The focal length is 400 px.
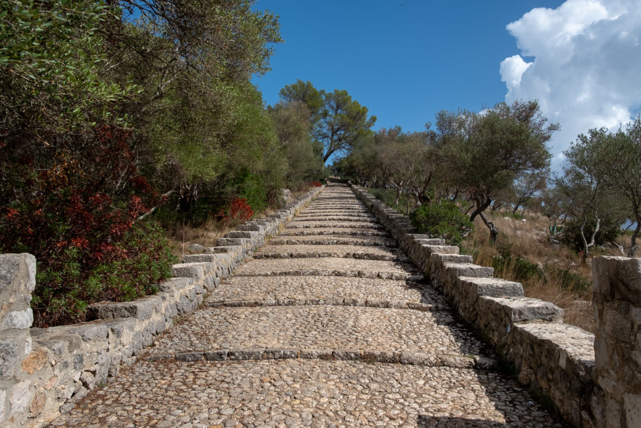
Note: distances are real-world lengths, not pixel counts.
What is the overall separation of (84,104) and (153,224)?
10.4ft

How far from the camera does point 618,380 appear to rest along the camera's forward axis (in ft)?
8.55

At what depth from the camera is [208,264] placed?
709 centimetres

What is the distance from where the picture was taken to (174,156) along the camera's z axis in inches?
325

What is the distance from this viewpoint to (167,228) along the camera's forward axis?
11609 mm

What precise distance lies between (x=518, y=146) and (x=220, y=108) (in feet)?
36.6

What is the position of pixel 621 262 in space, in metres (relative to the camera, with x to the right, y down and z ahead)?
(1.97, 0.31, 2.61)

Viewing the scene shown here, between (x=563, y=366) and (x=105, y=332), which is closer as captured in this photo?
(x=563, y=366)

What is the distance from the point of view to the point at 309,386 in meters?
3.78

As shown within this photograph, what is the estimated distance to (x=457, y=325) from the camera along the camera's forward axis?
220 inches

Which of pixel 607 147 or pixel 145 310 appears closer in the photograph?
pixel 145 310

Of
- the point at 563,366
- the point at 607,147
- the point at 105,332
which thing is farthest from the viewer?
the point at 607,147

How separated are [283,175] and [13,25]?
53.8ft

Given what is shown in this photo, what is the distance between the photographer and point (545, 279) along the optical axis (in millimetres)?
9133

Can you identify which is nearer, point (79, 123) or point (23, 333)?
point (23, 333)

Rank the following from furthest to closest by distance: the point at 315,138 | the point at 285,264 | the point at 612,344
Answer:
1. the point at 315,138
2. the point at 285,264
3. the point at 612,344

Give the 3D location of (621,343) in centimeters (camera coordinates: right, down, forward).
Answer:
(195, 84, 258)

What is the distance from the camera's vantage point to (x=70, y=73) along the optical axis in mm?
3709

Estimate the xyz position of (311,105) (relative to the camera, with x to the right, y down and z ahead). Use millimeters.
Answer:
(-984, -12286, 45031)

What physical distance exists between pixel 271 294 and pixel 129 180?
382cm

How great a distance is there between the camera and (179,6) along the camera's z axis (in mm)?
5668

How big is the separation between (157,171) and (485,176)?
11201mm

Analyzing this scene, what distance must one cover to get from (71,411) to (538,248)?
57.9ft
